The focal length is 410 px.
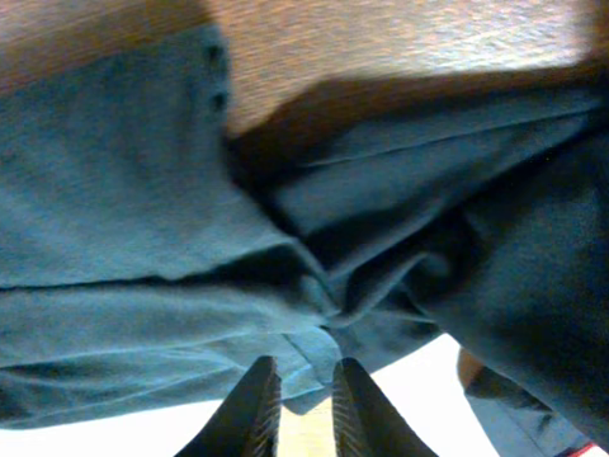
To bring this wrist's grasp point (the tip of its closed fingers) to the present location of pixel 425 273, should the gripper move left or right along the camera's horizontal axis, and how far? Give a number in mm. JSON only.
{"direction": "right", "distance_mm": 41}

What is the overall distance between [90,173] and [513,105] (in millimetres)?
131

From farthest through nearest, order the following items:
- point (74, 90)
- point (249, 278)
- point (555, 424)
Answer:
point (555, 424)
point (249, 278)
point (74, 90)

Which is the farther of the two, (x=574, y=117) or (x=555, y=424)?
(x=555, y=424)

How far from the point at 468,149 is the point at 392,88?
1.28 inches

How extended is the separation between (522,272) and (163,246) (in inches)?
4.45

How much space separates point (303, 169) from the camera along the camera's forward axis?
0.427ft

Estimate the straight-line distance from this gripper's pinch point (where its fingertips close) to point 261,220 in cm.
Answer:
5.3

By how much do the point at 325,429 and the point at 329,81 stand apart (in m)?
0.205

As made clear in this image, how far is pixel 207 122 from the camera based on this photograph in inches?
4.84

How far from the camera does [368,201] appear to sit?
5.20 inches

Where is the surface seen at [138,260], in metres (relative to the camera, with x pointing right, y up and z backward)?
(-0.056, -0.011, -0.140)

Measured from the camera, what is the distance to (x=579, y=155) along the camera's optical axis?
0.122 m

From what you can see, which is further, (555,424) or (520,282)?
(555,424)

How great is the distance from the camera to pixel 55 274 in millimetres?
146

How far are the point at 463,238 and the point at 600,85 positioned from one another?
6.5cm

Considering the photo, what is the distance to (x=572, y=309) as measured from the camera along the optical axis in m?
0.121

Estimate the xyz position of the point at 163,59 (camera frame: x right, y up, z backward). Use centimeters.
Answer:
(-4.0, 4.9, -11.7)

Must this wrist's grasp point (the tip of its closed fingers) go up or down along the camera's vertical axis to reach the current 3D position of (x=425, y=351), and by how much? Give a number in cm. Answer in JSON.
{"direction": "down", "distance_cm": 2.8}

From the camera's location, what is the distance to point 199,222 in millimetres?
131

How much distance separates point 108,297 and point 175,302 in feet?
0.084

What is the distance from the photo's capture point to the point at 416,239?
0.445 feet

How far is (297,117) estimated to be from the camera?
143 millimetres

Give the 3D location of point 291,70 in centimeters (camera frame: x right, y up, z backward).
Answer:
(-0.4, 5.1, -13.4)

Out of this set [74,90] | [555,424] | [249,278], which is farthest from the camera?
[555,424]

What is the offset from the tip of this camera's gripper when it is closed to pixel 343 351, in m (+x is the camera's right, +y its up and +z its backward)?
(0.017, -0.018, -0.083)

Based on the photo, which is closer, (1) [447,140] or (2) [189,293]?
(1) [447,140]
